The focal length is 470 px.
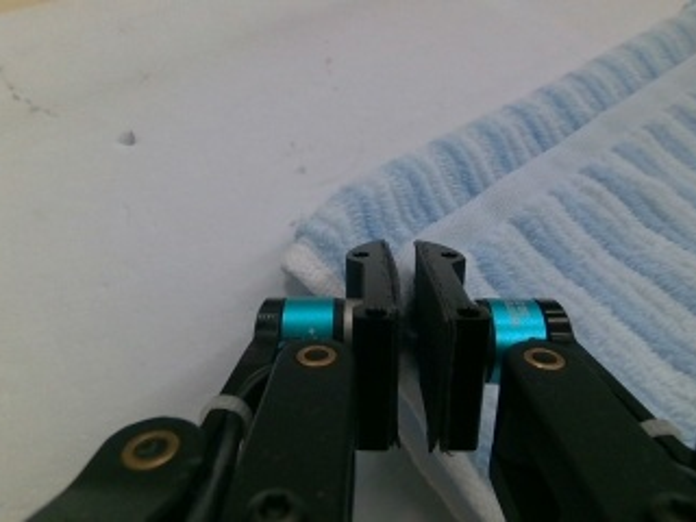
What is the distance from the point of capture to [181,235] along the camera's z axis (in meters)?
0.139

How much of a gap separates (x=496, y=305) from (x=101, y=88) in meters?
0.162

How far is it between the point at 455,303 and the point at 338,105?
11.9 cm

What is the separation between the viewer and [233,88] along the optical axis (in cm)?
17.8

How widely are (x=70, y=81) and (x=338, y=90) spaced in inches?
3.85

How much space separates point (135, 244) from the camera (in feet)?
0.446

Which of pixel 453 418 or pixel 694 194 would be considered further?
pixel 694 194

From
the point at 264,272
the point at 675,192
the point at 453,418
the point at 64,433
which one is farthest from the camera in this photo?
the point at 675,192

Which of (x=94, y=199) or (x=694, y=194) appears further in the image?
(x=694, y=194)

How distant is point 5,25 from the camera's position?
18.6 centimetres

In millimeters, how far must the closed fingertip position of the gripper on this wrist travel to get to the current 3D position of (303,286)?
22

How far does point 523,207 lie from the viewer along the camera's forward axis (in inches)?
6.10

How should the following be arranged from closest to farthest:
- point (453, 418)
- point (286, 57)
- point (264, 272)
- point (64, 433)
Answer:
point (453, 418) < point (64, 433) < point (264, 272) < point (286, 57)

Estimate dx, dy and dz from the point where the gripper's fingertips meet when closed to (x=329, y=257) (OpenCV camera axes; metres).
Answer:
(-0.016, -0.008, 0.010)

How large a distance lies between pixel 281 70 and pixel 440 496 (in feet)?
0.529

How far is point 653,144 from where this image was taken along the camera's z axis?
0.593 ft

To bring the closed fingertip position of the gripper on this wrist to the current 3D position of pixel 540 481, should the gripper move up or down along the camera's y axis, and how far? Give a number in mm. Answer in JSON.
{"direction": "down", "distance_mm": 24}

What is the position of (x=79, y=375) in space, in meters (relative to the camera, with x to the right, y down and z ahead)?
(-0.065, 0.028, 0.114)

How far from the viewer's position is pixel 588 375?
6.7 centimetres

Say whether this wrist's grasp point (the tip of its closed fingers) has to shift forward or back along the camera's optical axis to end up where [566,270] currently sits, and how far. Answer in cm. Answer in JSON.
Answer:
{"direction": "forward", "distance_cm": 2.2}

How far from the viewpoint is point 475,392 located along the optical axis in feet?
0.263

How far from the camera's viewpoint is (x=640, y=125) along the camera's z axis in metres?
0.187

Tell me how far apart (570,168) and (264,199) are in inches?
4.32

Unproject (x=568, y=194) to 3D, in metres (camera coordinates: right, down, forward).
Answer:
(0.076, -0.023, 0.161)

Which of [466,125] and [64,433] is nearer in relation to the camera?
[64,433]

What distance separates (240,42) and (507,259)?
5.54 inches

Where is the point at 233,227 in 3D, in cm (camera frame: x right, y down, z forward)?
(-3.4, -1.0, 14.3)
